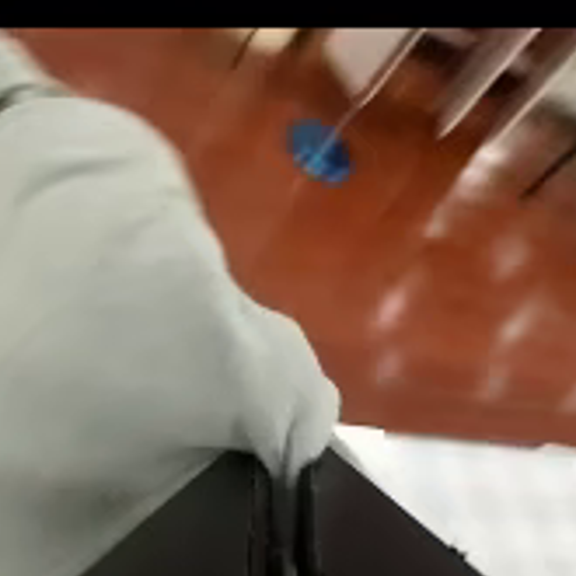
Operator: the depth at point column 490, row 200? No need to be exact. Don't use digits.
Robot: Two hundred thirty-five centimetres
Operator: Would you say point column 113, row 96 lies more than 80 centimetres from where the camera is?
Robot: Yes
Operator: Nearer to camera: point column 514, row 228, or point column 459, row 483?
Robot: Point column 459, row 483
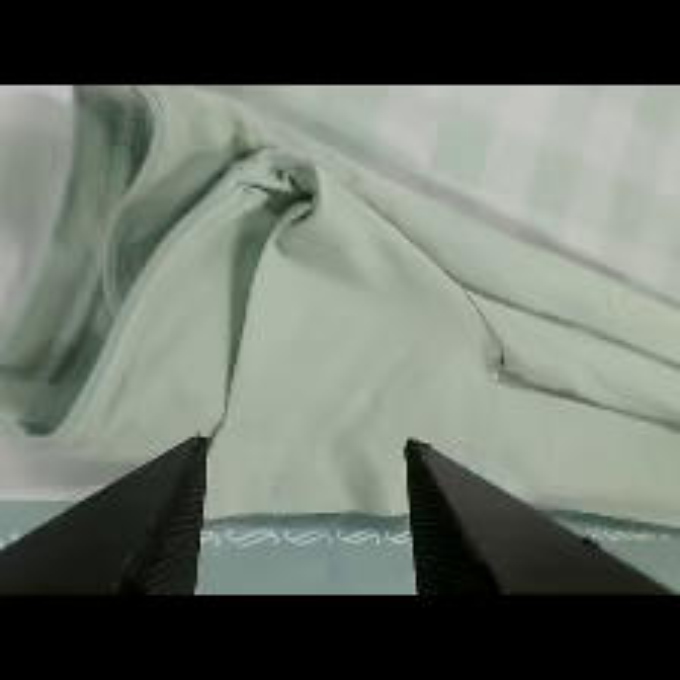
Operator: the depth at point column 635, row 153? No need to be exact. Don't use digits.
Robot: Forty-eight centimetres
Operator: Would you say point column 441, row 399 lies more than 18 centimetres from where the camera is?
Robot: Yes
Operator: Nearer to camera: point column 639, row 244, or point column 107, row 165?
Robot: Point column 107, row 165
